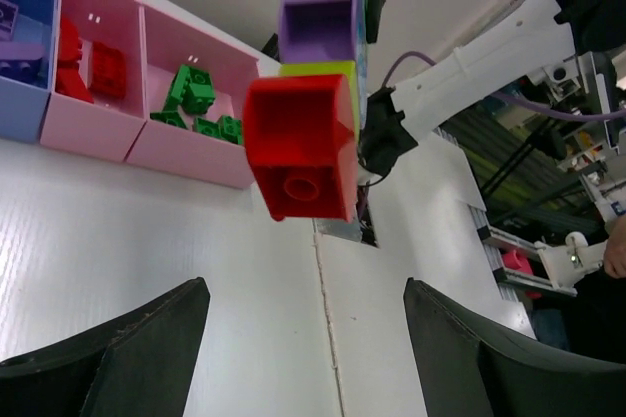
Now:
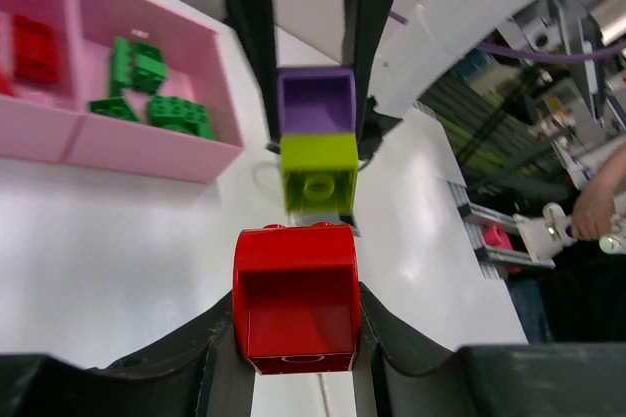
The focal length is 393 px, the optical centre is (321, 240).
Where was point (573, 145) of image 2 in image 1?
[603, 181]
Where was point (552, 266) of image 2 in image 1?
[574, 294]
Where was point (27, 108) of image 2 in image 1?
[105, 114]
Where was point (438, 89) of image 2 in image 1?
[466, 123]
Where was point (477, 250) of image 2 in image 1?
[495, 271]
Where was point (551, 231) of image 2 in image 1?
[573, 258]
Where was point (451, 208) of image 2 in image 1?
[471, 231]
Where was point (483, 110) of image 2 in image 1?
[510, 144]
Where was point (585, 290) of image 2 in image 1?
[609, 320]
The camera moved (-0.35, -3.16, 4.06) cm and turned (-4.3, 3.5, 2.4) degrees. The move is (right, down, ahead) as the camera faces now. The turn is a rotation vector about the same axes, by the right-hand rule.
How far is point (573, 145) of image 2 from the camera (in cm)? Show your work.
In image 1: (603, 181)
Lens distortion: small
Without the rotation = (603, 181) rotated by (4.3, -3.5, -2.4) degrees = (569, 142)
Disparity in x = 569 - 573 = -4 px, too small to triangulate
Depth by eye ≈ 290.4 cm
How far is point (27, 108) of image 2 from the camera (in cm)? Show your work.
In image 1: (105, 114)
Lens distortion: small
Without the rotation = (105, 114) rotated by (4.3, -3.5, -2.4) degrees = (60, 86)
Disparity in x = 60 - 27 = 33 px
Pixels from centre = 60 - 321 = -261 px
Depth = (focal length * move right - pixels from centre * move ahead) / disparity = (393 * (-0.35) - (-261) * 4.06) / 33 = (-137.55 - (-1059.66)) / 33 = 922.11 / 33 = 27.9 cm
